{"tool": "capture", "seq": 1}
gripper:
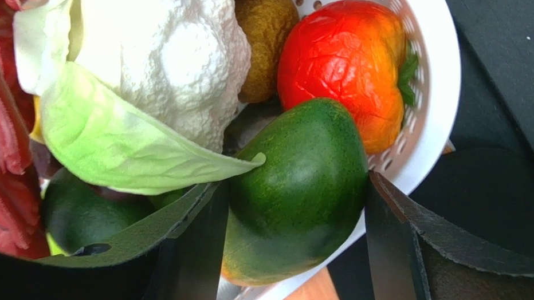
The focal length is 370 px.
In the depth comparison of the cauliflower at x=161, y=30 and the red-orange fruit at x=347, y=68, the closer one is the cauliflower.
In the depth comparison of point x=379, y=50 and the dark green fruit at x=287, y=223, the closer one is the dark green fruit at x=287, y=223.
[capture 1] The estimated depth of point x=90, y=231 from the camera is 0.24 meters.
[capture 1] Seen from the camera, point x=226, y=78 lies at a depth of 0.14 meters.
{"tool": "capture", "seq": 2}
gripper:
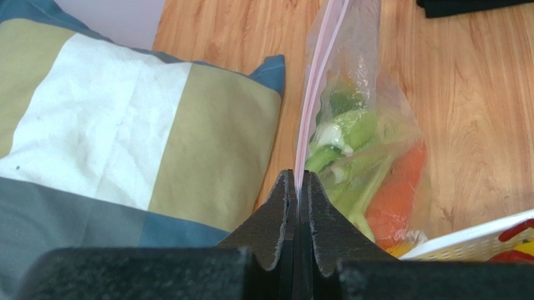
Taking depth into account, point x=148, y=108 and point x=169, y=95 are 0.03 meters apart.
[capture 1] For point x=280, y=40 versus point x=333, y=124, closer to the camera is point x=333, y=124.
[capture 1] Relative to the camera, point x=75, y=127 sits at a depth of 0.12 meters.
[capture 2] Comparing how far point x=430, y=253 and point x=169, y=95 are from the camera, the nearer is point x=430, y=253.
